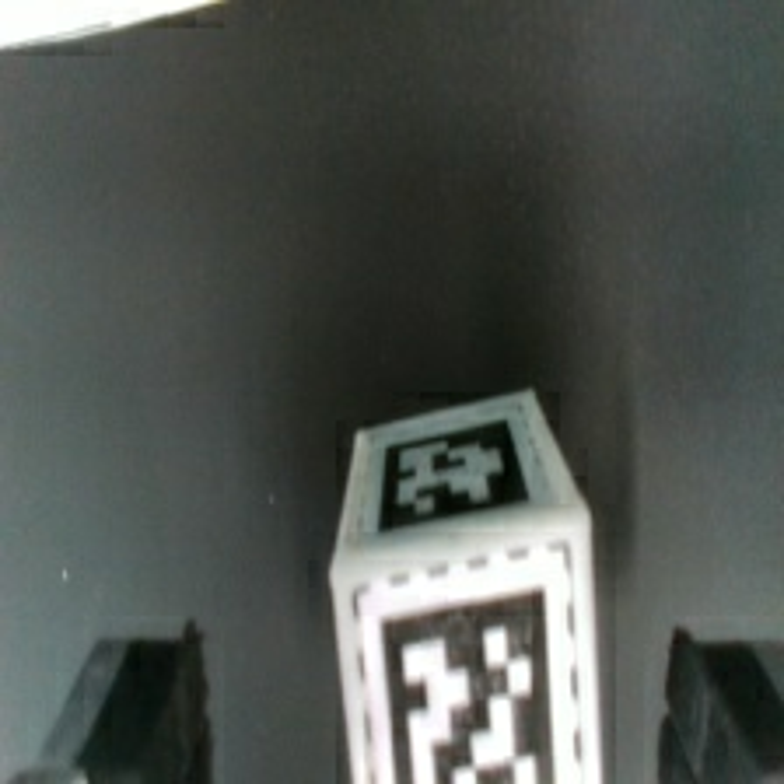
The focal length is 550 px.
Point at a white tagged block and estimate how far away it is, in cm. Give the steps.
Position in the image: (463, 568)
Edges: (334, 596), (592, 586)
Apparent size = √((592 − 334)² + (596 − 586)²) = 258 px
Physical size ≈ 3.1 cm
Depth = focal length × physical size / apparent size = 550 × 3.1 / 258 = 6.6 cm
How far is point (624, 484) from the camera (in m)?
0.10
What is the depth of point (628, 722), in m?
0.10
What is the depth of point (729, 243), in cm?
9.0
